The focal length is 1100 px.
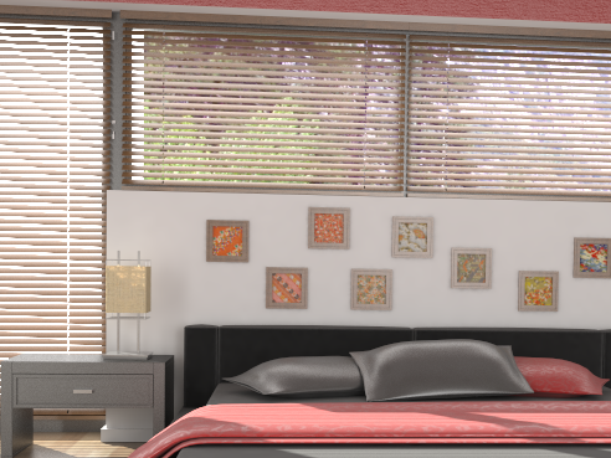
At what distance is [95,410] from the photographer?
5.61 metres

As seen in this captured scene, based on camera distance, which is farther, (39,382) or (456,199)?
(456,199)

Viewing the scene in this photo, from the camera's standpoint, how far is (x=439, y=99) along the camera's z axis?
567 centimetres

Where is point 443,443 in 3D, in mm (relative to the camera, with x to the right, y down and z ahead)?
(436, 678, 3422)

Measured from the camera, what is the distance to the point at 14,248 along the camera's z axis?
5.62m

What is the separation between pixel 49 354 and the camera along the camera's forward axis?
526 centimetres

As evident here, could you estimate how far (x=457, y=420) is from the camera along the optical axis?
3598mm

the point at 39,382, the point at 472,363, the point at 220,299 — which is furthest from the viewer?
the point at 220,299

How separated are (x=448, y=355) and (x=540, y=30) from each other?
6.47 feet

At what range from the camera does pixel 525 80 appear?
5.74 metres

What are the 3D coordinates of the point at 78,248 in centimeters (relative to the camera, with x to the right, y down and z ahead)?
(-112, 10, 563)

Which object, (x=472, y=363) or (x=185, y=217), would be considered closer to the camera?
(x=472, y=363)

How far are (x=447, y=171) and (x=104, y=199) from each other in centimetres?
174

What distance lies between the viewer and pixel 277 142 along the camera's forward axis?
18.6 feet

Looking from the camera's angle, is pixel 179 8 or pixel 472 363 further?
pixel 179 8

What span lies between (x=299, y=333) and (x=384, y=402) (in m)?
1.09

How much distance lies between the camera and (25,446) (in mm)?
5113

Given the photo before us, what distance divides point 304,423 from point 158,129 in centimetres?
259

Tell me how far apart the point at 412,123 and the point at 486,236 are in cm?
75

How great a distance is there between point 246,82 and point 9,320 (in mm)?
1678

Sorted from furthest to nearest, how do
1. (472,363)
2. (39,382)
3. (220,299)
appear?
(220,299)
(39,382)
(472,363)

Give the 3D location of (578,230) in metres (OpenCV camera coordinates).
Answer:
(1.35, 0.00, 5.38)

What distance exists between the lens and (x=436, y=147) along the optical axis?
5.67 m
